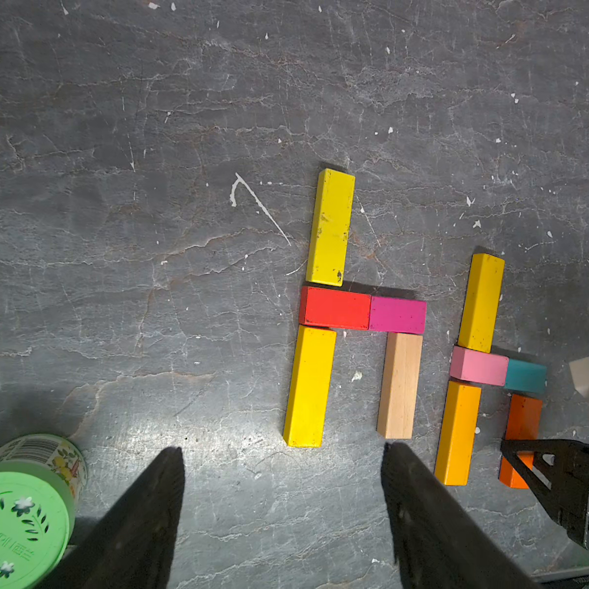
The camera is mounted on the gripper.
Prompt: The gripper needs to line up with the long yellow block at (x=303, y=434); what side-to-side move does that take?
Response: Around 0.6 in to the right.

Prompt: In which lateral direction, left or right, does the short red block at (x=329, y=307) sit relative to the gripper?
Response: Looks like right.

Prompt: Tell me the sideways offset of the short pink block at (x=476, y=366) relative to the end effector.
Response: It comes to 7.5 in to the right.

Prompt: Determine how far the end effector tips are from the teal block at (x=525, y=379).
Response: My estimate: 14.2 in.

